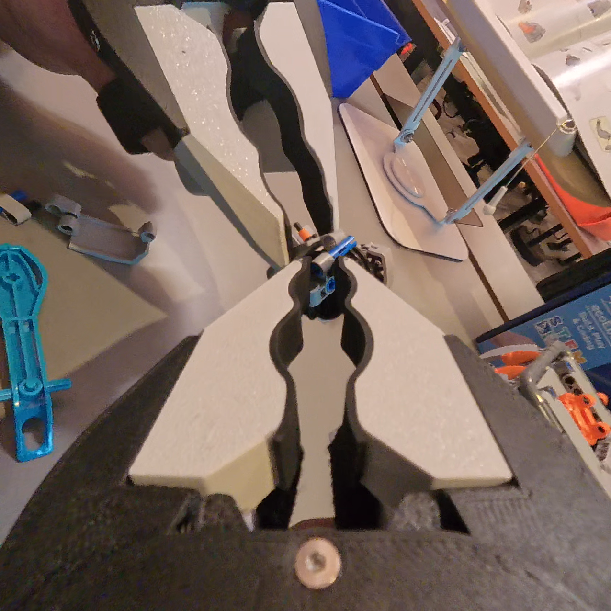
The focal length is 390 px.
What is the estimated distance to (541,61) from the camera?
334 millimetres

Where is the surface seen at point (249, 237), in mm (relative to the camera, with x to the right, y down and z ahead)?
(-22, -28, 156)

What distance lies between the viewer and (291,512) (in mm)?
214

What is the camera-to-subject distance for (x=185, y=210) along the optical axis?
268 mm

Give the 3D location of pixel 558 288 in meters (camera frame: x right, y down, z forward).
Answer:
(0.920, -0.068, 1.351)

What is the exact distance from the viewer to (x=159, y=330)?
219 mm

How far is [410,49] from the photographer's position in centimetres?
247.1

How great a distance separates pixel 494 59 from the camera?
35.2 centimetres

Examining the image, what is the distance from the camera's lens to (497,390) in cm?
7.9

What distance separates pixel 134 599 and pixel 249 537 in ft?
0.05

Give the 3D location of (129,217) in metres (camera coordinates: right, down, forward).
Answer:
(-0.107, -0.055, 0.241)

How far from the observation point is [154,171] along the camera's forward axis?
27.0 centimetres

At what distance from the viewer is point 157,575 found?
1.96 inches
